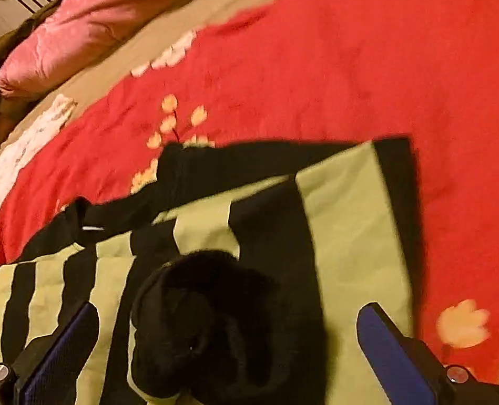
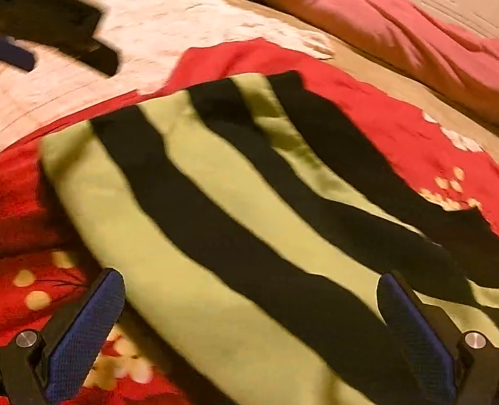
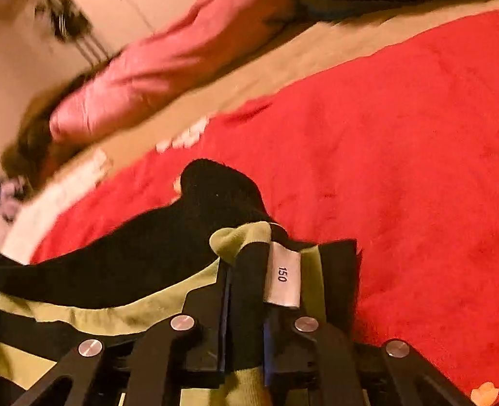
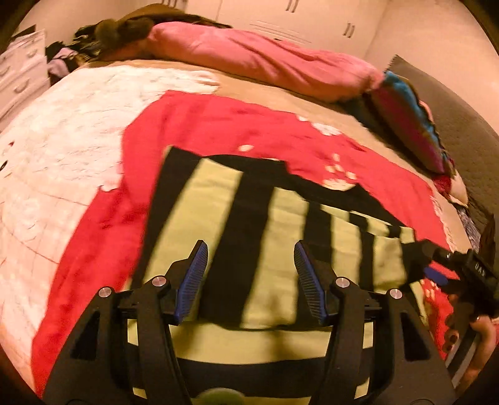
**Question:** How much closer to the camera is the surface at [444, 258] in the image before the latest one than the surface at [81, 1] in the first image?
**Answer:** 41.8 cm.

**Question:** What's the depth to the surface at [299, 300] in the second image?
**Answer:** ~14.6 cm.

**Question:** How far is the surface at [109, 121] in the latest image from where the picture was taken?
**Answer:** ~25.7 cm.

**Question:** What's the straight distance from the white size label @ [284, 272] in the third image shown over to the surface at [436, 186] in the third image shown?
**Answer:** ~13.3 cm.

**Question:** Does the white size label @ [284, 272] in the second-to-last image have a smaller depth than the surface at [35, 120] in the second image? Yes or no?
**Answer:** Yes.

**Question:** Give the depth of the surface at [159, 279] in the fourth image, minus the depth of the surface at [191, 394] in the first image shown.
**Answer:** -6.0 cm.

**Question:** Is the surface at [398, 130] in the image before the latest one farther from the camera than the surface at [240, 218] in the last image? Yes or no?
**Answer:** Yes.

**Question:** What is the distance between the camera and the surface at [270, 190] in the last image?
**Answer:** ~20.7 cm.

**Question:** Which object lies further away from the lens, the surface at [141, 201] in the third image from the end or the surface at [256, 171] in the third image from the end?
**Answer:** The surface at [256, 171] in the third image from the end.

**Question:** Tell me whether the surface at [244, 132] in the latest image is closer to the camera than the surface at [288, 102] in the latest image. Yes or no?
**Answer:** Yes.

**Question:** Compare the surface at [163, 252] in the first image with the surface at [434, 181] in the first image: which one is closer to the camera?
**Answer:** The surface at [434, 181] in the first image.

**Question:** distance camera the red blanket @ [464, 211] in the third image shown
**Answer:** ~15.0 cm.

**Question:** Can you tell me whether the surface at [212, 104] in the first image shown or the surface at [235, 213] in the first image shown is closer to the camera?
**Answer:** The surface at [235, 213] in the first image shown.

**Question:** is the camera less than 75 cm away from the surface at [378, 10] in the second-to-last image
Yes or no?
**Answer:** Yes.

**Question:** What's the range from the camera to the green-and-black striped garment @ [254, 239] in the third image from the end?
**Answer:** ~17.8 cm.

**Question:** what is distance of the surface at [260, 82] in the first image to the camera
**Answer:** ~24.9 cm.

